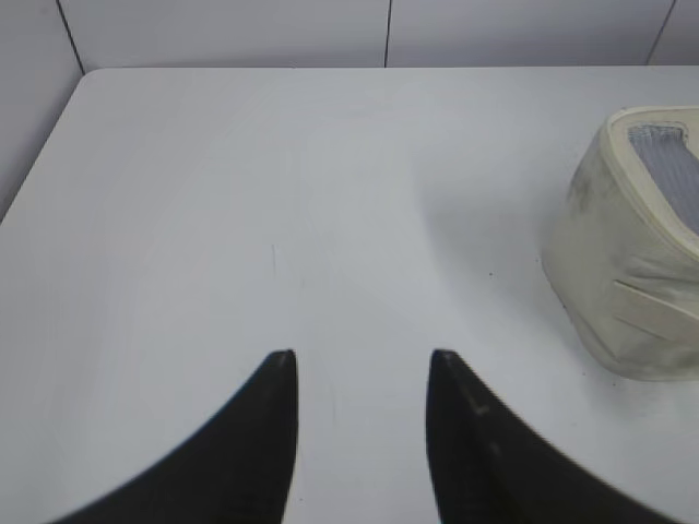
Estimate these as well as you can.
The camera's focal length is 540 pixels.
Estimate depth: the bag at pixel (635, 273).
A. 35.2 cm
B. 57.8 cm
A.
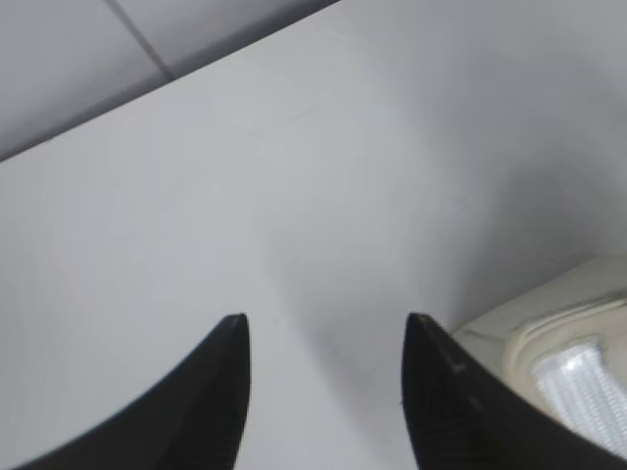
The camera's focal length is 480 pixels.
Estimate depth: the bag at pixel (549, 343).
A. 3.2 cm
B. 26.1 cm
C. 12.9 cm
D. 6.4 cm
B.
